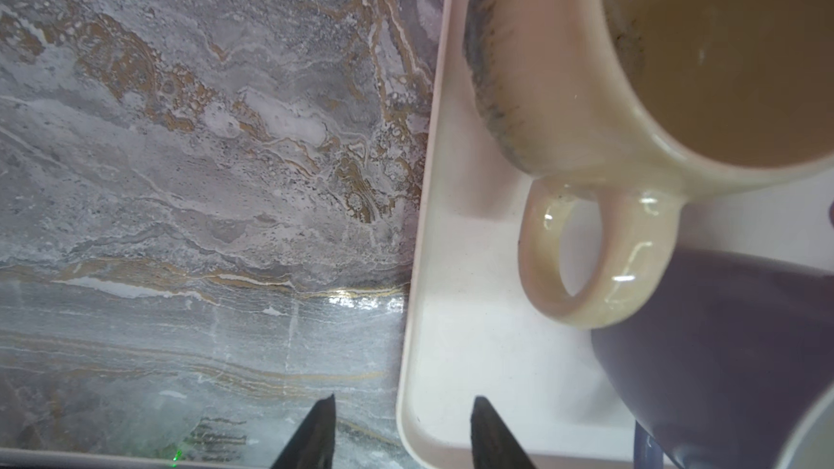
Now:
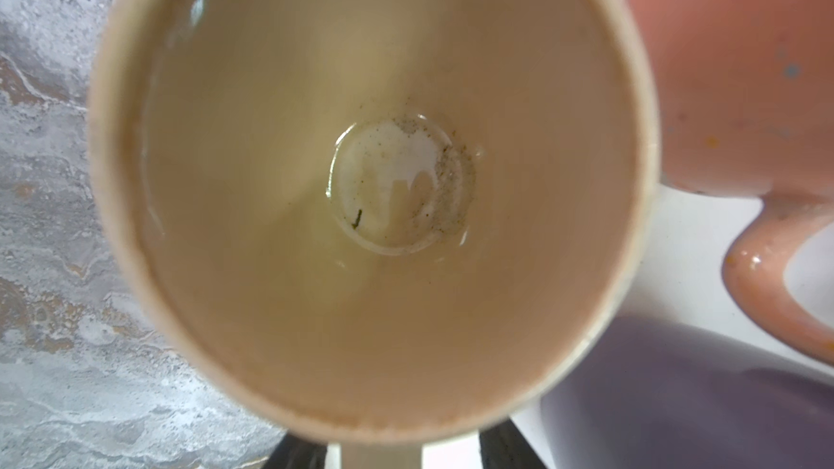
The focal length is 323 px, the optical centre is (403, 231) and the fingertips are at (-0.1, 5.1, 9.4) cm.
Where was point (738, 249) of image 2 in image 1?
out of view
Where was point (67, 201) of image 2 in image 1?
out of view
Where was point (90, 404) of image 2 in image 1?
[195, 192]
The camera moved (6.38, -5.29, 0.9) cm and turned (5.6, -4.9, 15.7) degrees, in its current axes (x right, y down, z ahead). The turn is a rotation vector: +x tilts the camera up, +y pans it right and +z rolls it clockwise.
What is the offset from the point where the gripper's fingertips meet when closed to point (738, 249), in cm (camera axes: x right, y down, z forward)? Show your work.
In image 1: out of view, so can't triangulate
Depth by eye ≈ 9.5 cm
Right of the camera = (x − centre x) × depth ÷ focal length = (738 − 403) × 9.5 ÷ 323 = 9.9 cm
Down from the camera = (y − centre y) × depth ÷ focal length = (249 − 231) × 9.5 ÷ 323 = 0.5 cm
From the fingertips = (right, down, depth) − fingertips = (9.9, 0.5, 9.5) − (-0.1, 5.1, 9.4) = (10.0, -4.6, 0.1) cm
Would the fingertips close on that exact spot? no
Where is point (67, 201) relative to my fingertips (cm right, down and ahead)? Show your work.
In image 1: out of view, so can't triangulate
Depth by eye ≈ 14.3 cm
Right of the camera ≈ -15.0 cm
Down from the camera ≈ -1.2 cm
From the fingertips = (right, down, depth) − fingertips = (-15.0, -1.2, 14.3) − (-0.1, 5.1, 9.4) = (-14.9, -6.3, 4.9) cm
Would the fingertips close on that exact spot? no
